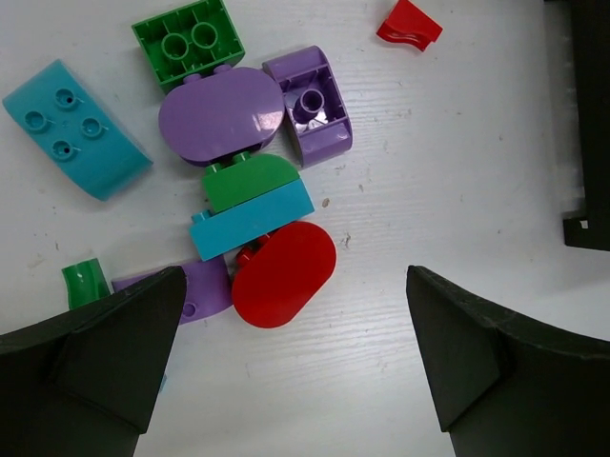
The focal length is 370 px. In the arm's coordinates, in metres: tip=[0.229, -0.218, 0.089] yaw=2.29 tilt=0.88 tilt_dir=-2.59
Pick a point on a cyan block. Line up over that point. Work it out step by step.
Cyan block: at (251, 221)
Where the gripper would land: (279, 262)
Error right in the picture ≈ -0.014 m
Error up in the picture ≈ 0.022 m
Picture right, in the arm's axes = (cos(yaw), sin(yaw)) = (cos(2.29), sin(2.29)) = (-0.659, 0.752)
Picture up, in the arm's axes = (-sin(yaw), cos(yaw)) = (-0.752, -0.659)
Move = error right × picture right + error up × picture up = -0.014 × (-0.659, 0.752) + 0.022 × (-0.752, -0.659) = (-0.007, -0.025) m
Target = tip + move = (0.229, -0.218) + (-0.007, -0.025) = (0.222, -0.243) m
Distance to move = √((-0.007)² + (-0.025)²) = 0.026 m
Lined up before moving (within 0.02 m)? 0.026 ≥ 0.02, so no
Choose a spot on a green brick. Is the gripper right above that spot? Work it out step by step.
Green brick: at (188, 40)
Where the gripper would land: (279, 262)
Error right in the picture ≈ -0.045 m
Error up in the picture ≈ 0.118 m
Picture right, in the arm's axes = (cos(yaw), sin(yaw)) = (cos(2.29), sin(2.29)) = (-0.659, 0.752)
Picture up, in the arm's axes = (-sin(yaw), cos(yaw)) = (-0.752, -0.659)
Move = error right × picture right + error up × picture up = -0.045 × (-0.659, 0.752) + 0.118 × (-0.752, -0.659) = (-0.059, -0.112) m
Target = tip + move = (0.229, -0.218) + (-0.059, -0.112) = (0.170, -0.330) m
Distance to move = √((-0.059)² + (-0.112)²) = 0.127 m
Lined up (within 0.02 m)? 0.127 ≥ 0.02, so no
